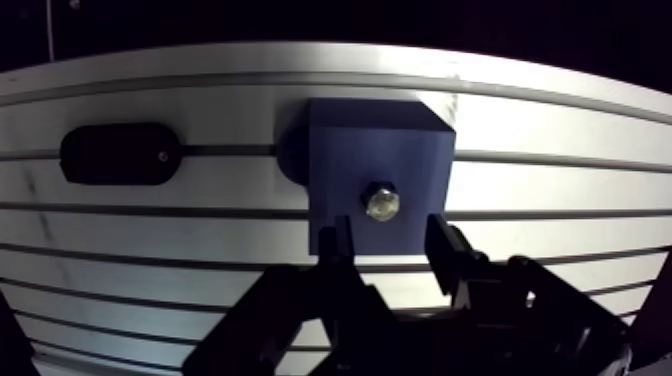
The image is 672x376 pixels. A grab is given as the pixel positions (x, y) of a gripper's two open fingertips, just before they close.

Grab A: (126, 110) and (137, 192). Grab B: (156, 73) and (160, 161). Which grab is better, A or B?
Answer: A

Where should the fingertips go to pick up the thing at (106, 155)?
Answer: [[95, 114], [118, 189]]

